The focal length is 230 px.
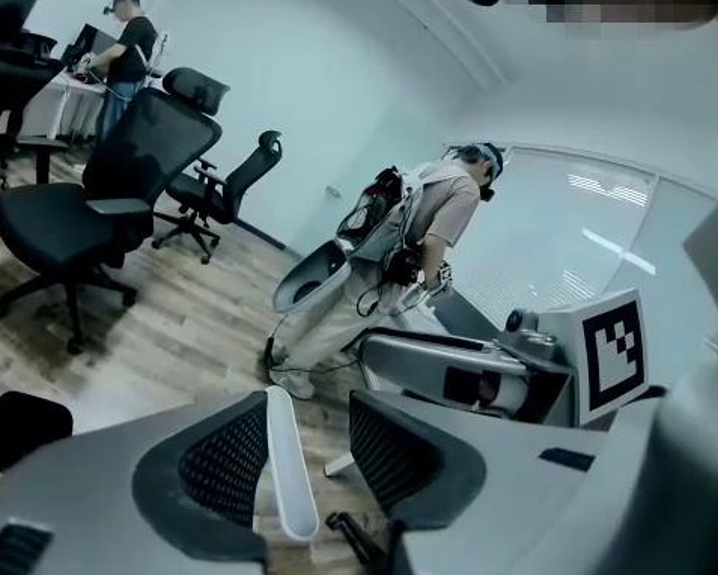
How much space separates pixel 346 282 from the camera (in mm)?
1046

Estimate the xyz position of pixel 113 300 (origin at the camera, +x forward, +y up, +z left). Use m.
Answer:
(0.736, -0.072, 1.198)

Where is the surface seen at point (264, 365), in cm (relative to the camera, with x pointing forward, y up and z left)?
(124.1, -47.1, 55.5)

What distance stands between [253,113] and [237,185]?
48.39 inches

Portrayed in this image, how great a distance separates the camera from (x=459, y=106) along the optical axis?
8.173 feet

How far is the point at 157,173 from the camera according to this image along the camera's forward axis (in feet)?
2.09

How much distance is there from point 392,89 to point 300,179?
156.5 cm

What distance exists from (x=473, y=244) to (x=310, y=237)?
1897 mm

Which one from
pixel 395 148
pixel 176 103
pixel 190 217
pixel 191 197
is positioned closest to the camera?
pixel 176 103

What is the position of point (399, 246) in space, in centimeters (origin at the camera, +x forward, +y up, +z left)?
(92.9, 16.9, -16.8)

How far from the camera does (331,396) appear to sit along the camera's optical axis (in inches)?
57.16

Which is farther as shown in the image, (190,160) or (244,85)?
(244,85)

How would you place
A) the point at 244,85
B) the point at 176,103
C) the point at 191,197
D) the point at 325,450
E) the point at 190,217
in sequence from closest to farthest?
the point at 176,103, the point at 325,450, the point at 191,197, the point at 190,217, the point at 244,85

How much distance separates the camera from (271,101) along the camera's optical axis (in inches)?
75.27

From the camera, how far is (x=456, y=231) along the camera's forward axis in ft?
2.81

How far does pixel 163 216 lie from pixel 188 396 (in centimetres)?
147.7

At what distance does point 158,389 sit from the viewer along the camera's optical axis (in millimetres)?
678

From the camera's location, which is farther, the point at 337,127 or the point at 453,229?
the point at 337,127

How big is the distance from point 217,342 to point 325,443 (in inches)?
32.82

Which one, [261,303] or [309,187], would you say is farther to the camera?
[309,187]

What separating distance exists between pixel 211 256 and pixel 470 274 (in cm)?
198.5

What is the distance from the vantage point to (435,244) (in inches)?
34.00

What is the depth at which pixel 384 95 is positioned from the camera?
7.255 ft
